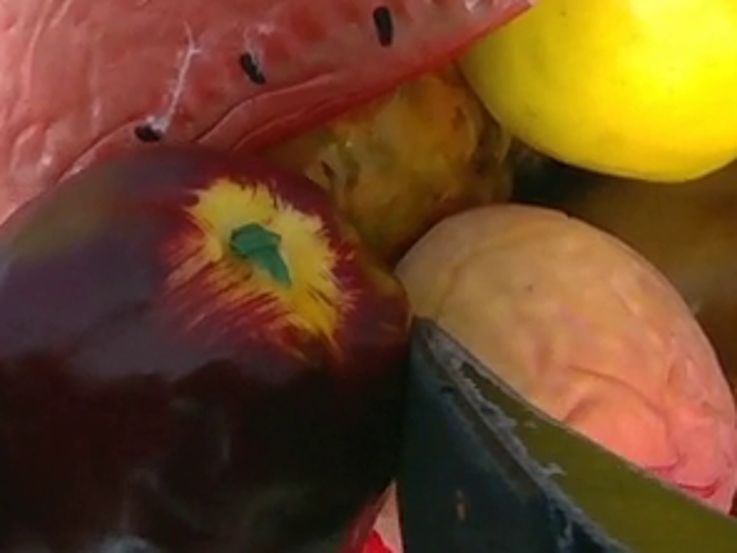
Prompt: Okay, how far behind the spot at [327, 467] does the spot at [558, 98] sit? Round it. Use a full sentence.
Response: The spot at [558, 98] sits deeper in the scene than the spot at [327, 467], by 0.05 m.

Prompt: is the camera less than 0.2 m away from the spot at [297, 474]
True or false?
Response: True

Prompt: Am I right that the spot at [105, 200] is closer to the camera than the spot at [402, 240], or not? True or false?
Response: True

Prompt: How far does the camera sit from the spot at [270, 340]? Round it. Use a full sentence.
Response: The spot at [270, 340] has a depth from the camera of 0.12 m.

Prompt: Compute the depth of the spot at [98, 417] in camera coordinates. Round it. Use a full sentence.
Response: From where the picture was taken, the spot at [98, 417] is about 0.12 m away.

